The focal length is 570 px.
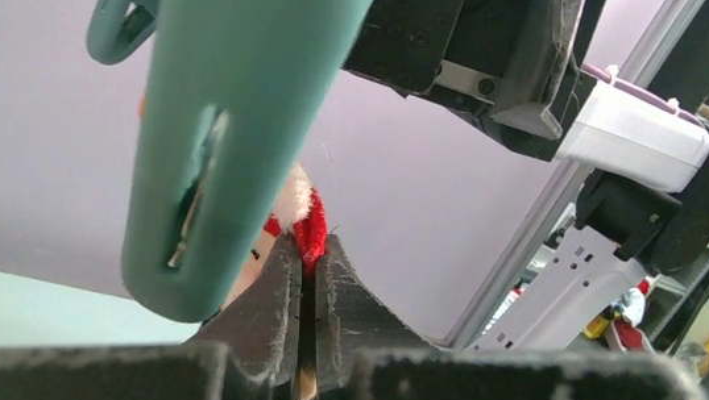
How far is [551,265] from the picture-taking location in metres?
0.557

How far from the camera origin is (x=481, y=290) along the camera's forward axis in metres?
0.931

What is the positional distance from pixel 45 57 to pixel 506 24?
0.535m

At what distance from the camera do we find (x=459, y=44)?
8.24 inches

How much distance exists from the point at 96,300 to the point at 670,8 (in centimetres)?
83.2

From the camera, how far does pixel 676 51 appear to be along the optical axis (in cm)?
89.7

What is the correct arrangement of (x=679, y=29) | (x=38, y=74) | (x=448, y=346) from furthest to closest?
(x=448, y=346), (x=679, y=29), (x=38, y=74)

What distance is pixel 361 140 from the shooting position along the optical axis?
741 millimetres

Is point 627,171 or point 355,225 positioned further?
point 355,225

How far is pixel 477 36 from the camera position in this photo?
20.8 centimetres

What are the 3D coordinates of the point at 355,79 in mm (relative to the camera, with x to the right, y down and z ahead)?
(0, -149, 698)

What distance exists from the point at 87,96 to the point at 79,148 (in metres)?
0.063

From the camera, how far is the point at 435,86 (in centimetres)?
21.3

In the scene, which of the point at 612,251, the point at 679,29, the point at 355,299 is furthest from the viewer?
the point at 679,29

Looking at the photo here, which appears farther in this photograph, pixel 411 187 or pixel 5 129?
pixel 411 187

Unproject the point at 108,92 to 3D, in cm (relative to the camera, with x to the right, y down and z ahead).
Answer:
(-27.5, -12.0, 60.9)

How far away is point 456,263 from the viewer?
0.896 metres

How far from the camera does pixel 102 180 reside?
652 mm

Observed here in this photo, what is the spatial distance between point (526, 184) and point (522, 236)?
8.2cm

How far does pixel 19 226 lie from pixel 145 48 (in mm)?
263

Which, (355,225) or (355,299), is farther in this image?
(355,225)

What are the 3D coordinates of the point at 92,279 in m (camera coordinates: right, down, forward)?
(-0.335, 0.102, 0.704)

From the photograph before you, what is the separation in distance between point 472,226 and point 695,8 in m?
0.423
